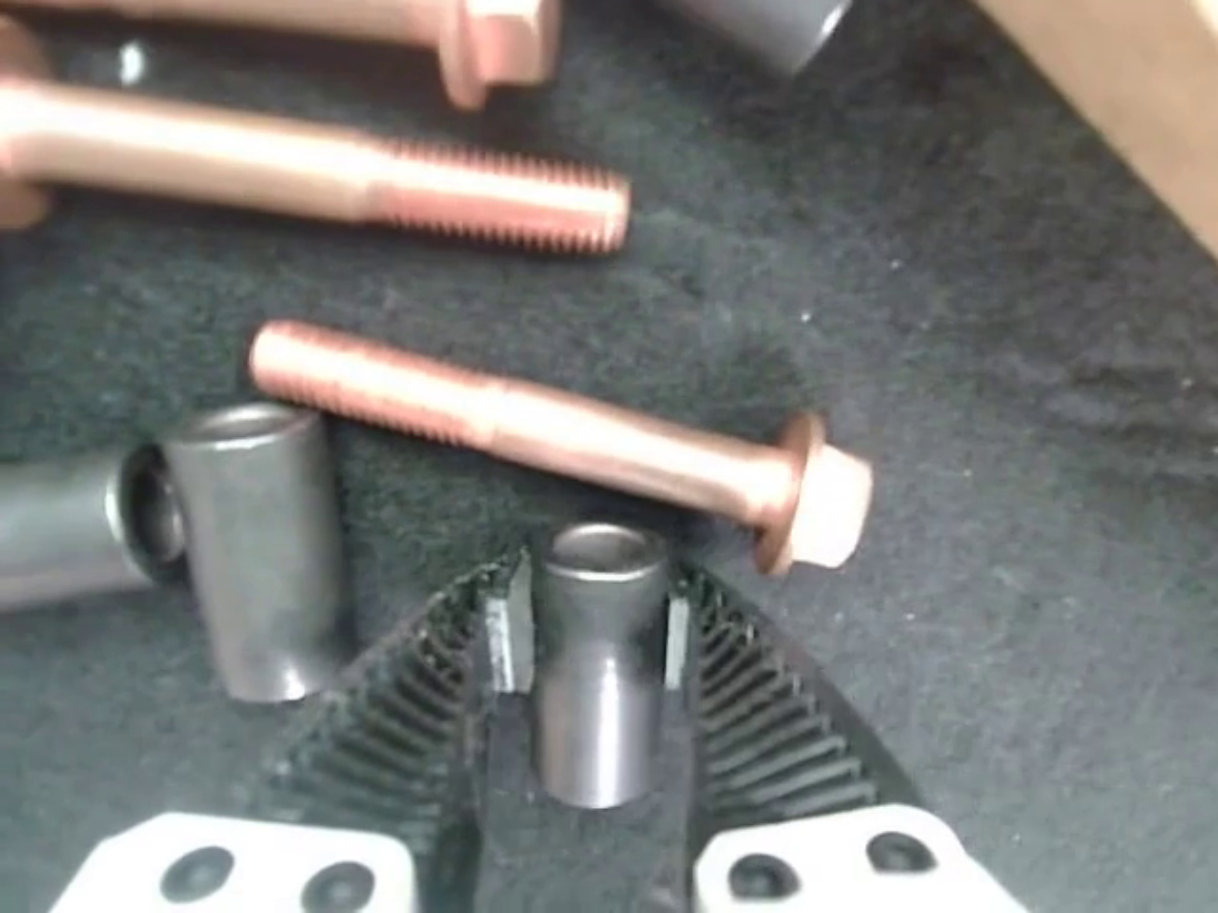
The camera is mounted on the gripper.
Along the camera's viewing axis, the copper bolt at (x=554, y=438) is 13 cm out.
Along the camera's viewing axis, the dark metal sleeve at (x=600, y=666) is 12 cm out.
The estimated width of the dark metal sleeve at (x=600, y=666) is 2 cm.
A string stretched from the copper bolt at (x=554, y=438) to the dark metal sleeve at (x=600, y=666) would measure 3 cm.
